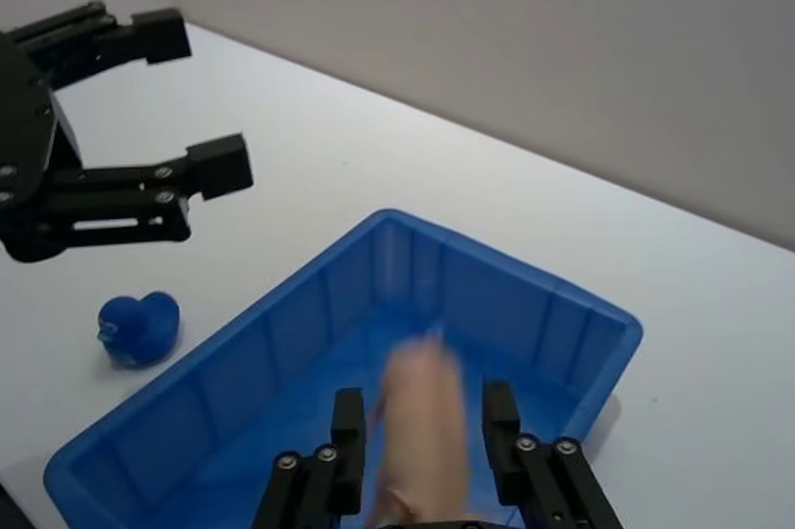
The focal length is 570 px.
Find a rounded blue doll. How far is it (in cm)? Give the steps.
Pixel: (140, 329)
Edges: (136, 298), (144, 367)
Apparent size = √((144 − 136)² + (367 − 298)²) = 69 px
Physical size ≈ 4.5 cm
Depth = focal length × physical size ÷ apparent size = 570 × 4.5 ÷ 69 = 37.2 cm
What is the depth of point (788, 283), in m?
0.437
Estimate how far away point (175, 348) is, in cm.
37.6
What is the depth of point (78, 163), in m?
0.180
